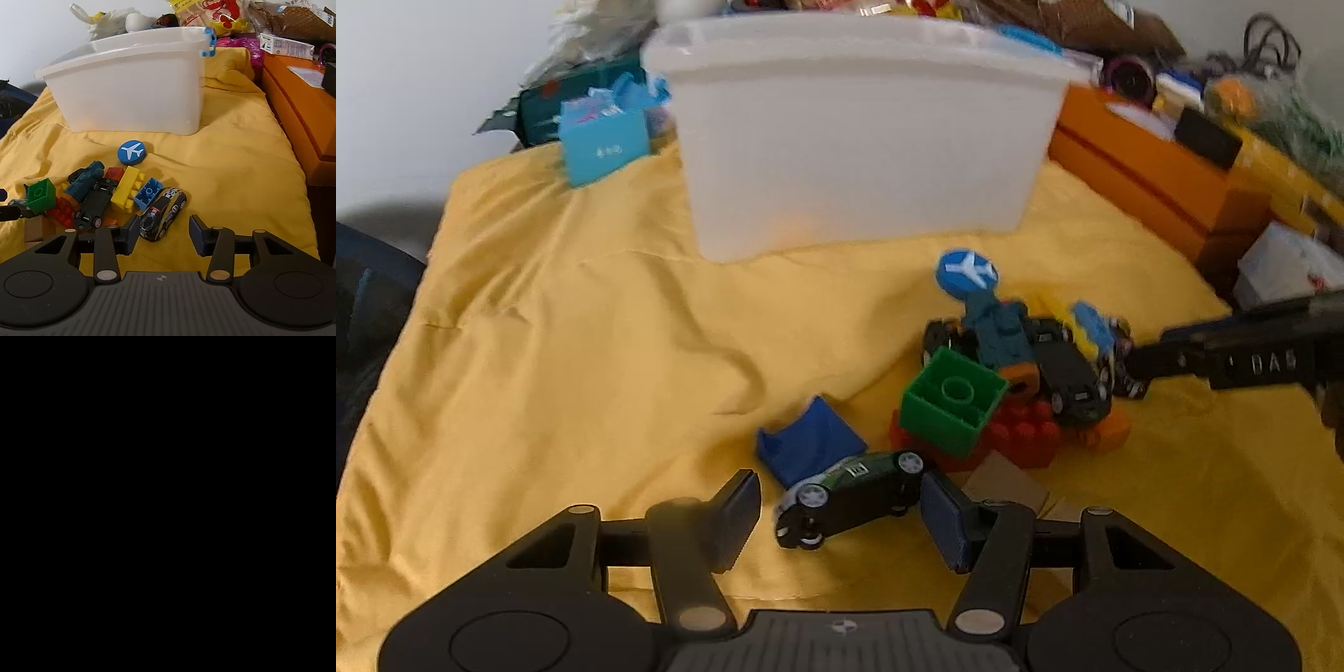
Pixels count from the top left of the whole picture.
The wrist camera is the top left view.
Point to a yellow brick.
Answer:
(128, 190)

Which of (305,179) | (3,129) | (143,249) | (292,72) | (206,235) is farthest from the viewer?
(3,129)

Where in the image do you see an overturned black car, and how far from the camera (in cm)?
(94, 204), 18.3 cm

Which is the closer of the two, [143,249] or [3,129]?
[143,249]

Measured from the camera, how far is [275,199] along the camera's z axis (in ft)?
0.598

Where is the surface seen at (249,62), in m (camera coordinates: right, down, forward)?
(0.173, -0.227, 0.340)

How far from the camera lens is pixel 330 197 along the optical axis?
0.181 m

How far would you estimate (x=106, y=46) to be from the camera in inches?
13.22

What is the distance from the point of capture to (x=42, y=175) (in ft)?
0.840

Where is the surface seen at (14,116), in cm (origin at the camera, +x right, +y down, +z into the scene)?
(-83.7, -29.1, 77.7)

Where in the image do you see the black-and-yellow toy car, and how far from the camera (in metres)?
[163, 215], 0.182 metres

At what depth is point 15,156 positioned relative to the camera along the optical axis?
300 millimetres

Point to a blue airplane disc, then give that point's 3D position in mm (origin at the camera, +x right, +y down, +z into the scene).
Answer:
(132, 152), at (-47, -20, 254)

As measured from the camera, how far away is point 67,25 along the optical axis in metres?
0.594

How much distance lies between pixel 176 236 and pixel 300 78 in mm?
266

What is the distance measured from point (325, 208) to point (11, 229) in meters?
0.416

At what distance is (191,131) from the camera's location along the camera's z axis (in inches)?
10.84

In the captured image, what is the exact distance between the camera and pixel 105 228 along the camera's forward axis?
0.090 m

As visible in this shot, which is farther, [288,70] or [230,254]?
[288,70]

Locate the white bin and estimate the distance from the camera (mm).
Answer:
[128,91], 238 mm

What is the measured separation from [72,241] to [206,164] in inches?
7.20

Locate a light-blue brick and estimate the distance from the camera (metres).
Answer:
[148,196], 0.197 metres

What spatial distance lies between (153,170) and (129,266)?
11.9cm
